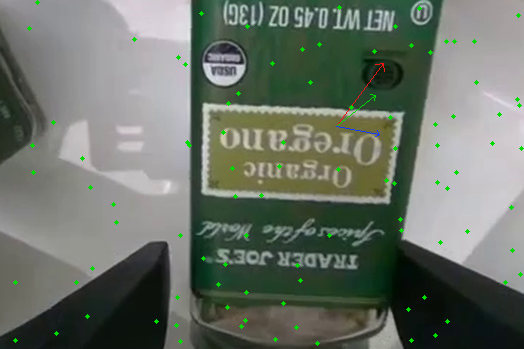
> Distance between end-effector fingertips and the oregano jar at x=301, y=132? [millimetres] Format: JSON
{"estimate_mm": 39}
